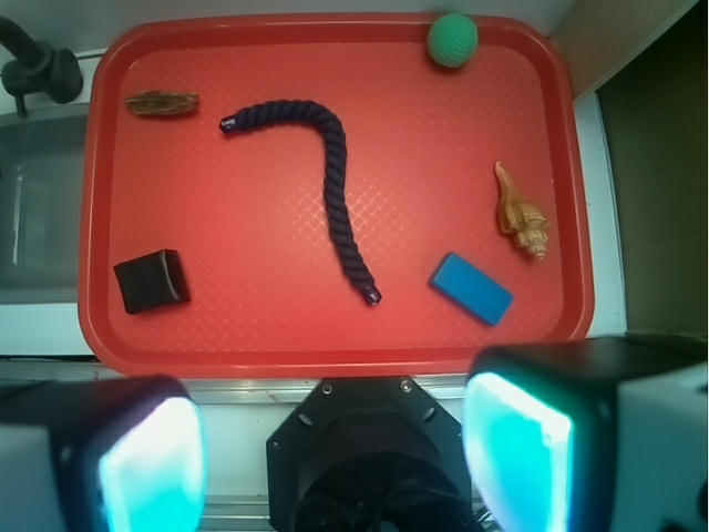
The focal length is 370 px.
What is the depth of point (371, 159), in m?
0.30
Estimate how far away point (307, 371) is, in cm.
27.1
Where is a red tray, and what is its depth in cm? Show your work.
Position in the image: (277, 333)
Edge pixels: (83, 197), (583, 194)
Span in pixels = √((583 − 83)² + (197 − 194)²) = 500 px
Actual span ≈ 40.0 cm
Depth = focal length × actual span / span in pixels = 370 × 40.0 / 500 = 29.6 cm
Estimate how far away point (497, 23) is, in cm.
29.4
